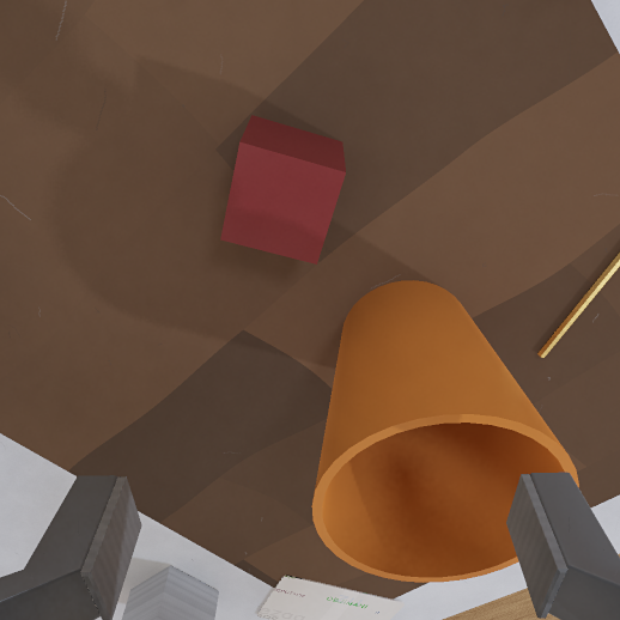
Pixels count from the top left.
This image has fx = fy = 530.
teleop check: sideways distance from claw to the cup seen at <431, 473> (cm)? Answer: right by 4.2
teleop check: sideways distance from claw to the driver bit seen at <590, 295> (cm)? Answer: right by 10.8
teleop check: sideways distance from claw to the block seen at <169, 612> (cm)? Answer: left by 9.0
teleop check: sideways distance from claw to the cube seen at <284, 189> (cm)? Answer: left by 1.2
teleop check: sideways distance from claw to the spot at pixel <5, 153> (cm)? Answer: left by 11.1
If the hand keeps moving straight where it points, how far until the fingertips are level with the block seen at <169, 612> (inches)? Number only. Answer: 3.2
